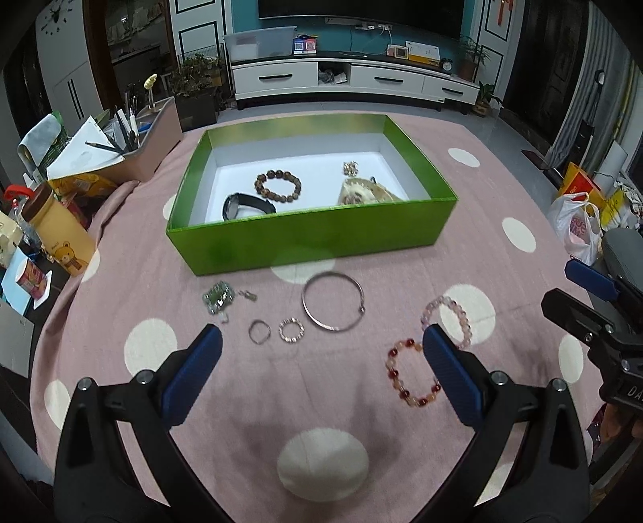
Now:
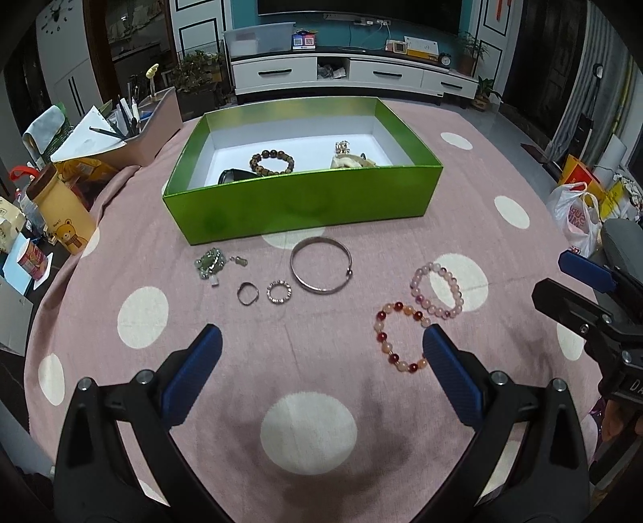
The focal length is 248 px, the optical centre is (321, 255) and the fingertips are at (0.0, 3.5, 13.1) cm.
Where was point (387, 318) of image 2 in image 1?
[399, 355]
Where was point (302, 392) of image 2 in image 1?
[316, 428]
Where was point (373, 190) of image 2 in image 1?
[386, 222]
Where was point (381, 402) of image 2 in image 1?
[391, 434]
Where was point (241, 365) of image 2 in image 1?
[255, 403]
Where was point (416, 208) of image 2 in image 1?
[427, 237]
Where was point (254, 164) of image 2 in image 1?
[259, 186]
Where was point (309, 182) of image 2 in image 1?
[319, 217]
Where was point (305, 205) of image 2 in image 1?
[315, 237]
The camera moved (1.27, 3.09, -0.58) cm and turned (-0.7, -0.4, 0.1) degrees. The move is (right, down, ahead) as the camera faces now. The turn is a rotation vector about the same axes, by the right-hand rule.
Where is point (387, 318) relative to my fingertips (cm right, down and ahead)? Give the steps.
Same point in image 1: (399, 355)
Lens distortion: too large to triangulate
Estimated depth ≈ 20.8 cm
Right of the camera ≈ 5.8 cm
Down from the camera ≈ 5.6 cm
Offset = (right, down, depth) − fingertips = (5.8, 5.6, 20.8) − (0.0, 3.5, 13.1) = (5.8, 2.1, 7.7) cm
If I closed now, would that point be between the fingertips? no
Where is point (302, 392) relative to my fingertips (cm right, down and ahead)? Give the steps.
Same point in image 1: (316, 428)
Lens distortion: too large to triangulate
Estimated depth ≈ 17.1 cm
Right of the camera ≈ -1.5 cm
Down from the camera ≈ 10.7 cm
Offset = (right, down, depth) − fingertips = (-1.5, 10.7, 17.1) − (0.0, 3.5, 13.1) = (-1.5, 7.2, 4.0) cm
If I closed now, would that point be between the fingertips? no
